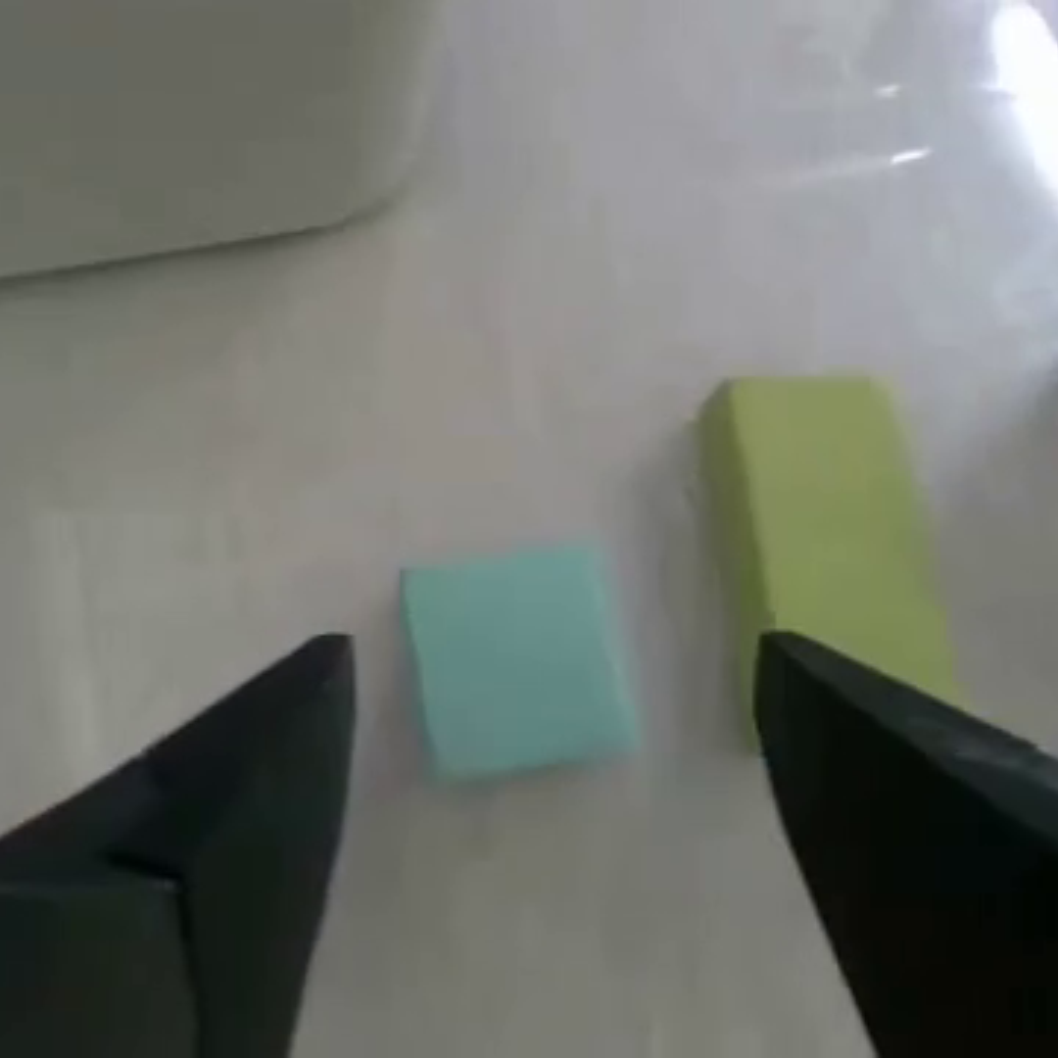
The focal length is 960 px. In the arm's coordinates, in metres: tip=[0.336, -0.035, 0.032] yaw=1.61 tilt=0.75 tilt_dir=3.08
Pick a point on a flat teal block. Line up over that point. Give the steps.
Flat teal block: at (515, 659)
Spot straight below the gripper: (533, 738)
Gap right in the picture ≈ -0.003 m
Gap up in the picture ≈ 0.012 m
Picture right, in the arm's axes = (cos(yaw), sin(yaw)) = (cos(1.61), sin(1.61)) = (-0.039, 0.999)
Picture up, in the arm's axes = (-sin(yaw), cos(yaw)) = (-0.999, -0.039)
Move = gap right × picture right + gap up × picture up = -0.003 × (-0.039, 0.999) + 0.012 × (-0.999, -0.039) = (-0.012, -0.003) m
Target = tip + move = (0.336, -0.035) + (-0.012, -0.003) = (0.324, -0.038) m
Distance to move = √((-0.012)² + (-0.003)²) = 0.012 m
Lined up before moving (within 0.02 m)? 0.012 < 0.02, so yes
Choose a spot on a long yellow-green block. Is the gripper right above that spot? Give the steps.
Long yellow-green block: at (830, 536)
Spot straight below the gripper: (533, 738)
Gap right in the picture ≈ 0.047 m
Gap up in the picture ≈ 0.031 m
Picture right, in the arm's axes = (cos(yaw), sin(yaw)) = (cos(1.61), sin(1.61)) = (-0.039, 0.999)
Picture up, in the arm's axes = (-sin(yaw), cos(yaw)) = (-0.999, -0.039)
Move = gap right × picture right + gap up × picture up = 0.047 × (-0.039, 0.999) + 0.031 × (-0.999, -0.039) = (-0.033, 0.046) m
Target = tip + move = (0.336, -0.035) + (-0.033, 0.046) = (0.303, 0.011) m
Distance to move = √((-0.033)² + 0.046²) = 0.057 m
Lined up (within 0.02 m)? 0.057 ≥ 0.02, so no
